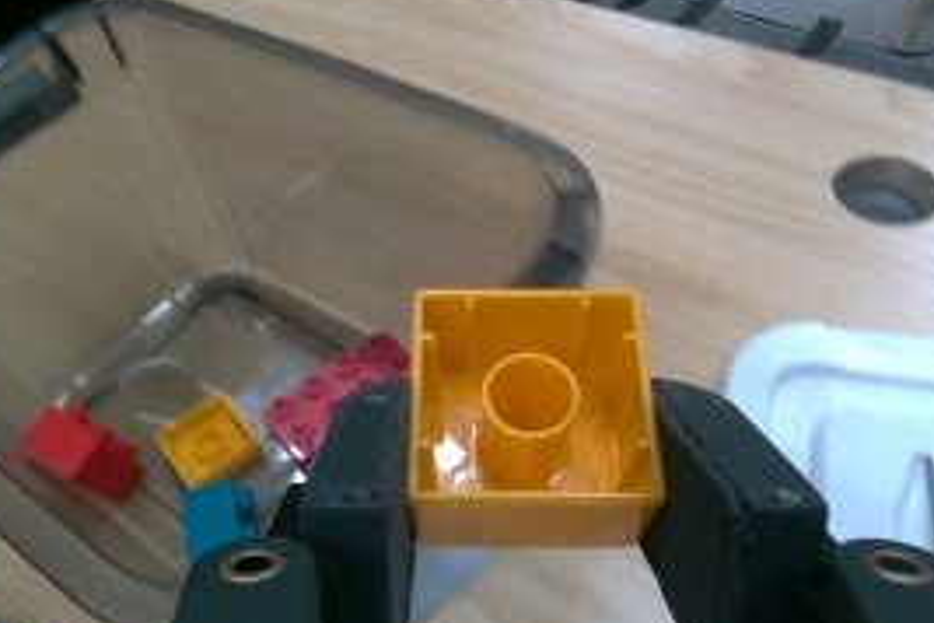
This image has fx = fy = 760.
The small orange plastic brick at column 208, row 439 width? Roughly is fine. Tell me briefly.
Close to 31mm.
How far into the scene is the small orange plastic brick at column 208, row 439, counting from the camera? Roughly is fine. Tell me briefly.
The depth is 306mm.
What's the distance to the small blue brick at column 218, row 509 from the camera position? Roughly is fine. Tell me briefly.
That's 280mm.
